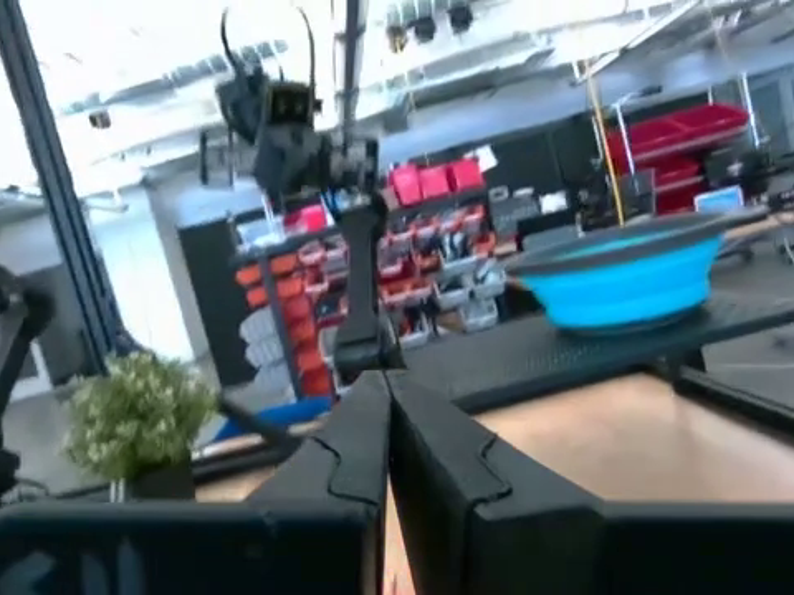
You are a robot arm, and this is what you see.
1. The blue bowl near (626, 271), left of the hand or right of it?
Right
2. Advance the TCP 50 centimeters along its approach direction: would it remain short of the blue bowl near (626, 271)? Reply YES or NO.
NO
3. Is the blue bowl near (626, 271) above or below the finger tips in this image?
Above
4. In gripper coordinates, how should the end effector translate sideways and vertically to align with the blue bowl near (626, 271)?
24.0 centimeters to the right / 8.0 centimeters down
